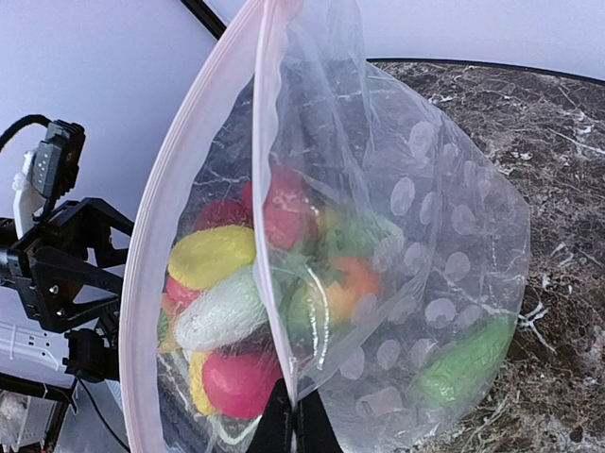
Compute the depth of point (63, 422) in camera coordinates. 604 mm or so.
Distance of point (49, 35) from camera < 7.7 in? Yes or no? no
